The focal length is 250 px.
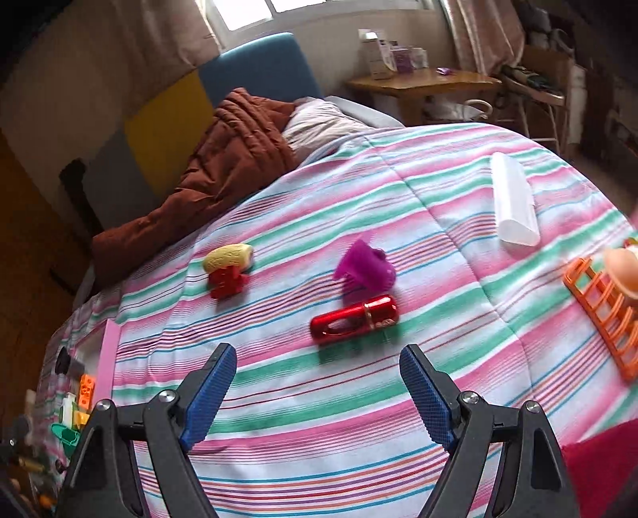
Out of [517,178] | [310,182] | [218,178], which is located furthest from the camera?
[218,178]

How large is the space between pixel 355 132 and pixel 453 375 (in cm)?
45.8

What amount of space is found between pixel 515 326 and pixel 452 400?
0.131m

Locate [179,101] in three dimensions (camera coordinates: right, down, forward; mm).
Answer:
(-505, -651, 615)

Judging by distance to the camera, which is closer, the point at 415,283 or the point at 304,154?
the point at 415,283

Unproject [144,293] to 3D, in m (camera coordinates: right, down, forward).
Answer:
(-0.298, 0.026, 0.345)

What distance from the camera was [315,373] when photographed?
7.45 inches

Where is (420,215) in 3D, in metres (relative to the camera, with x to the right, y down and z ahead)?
(0.117, -0.071, 0.254)

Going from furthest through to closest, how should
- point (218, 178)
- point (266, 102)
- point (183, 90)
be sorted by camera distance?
1. point (183, 90)
2. point (266, 102)
3. point (218, 178)

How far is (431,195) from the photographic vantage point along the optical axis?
0.878 feet

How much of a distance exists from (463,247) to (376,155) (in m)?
0.226

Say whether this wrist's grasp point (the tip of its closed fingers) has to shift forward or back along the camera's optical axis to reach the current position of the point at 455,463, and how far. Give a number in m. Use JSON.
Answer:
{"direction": "back", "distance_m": 0.086}

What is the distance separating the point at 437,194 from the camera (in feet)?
0.871

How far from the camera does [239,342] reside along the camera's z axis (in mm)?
232

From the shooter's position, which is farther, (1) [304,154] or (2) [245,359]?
(1) [304,154]

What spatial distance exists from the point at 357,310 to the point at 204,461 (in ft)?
0.640

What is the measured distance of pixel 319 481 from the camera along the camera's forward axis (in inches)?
5.18

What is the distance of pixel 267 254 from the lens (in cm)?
29.7

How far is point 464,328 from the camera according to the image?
0.167 metres

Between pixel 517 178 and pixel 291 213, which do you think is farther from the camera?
pixel 291 213

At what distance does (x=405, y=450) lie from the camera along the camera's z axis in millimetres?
129

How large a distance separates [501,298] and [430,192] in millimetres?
164

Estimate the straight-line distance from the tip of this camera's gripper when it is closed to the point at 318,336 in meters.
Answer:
0.064

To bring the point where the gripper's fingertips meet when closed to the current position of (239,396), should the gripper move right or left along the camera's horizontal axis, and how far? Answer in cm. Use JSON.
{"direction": "left", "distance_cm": 7.1}

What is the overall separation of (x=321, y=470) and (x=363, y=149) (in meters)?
0.437

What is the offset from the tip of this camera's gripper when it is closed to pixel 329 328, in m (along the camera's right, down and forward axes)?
(0.008, 0.002, 0.062)

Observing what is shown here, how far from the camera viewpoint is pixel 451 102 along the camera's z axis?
0.625 metres
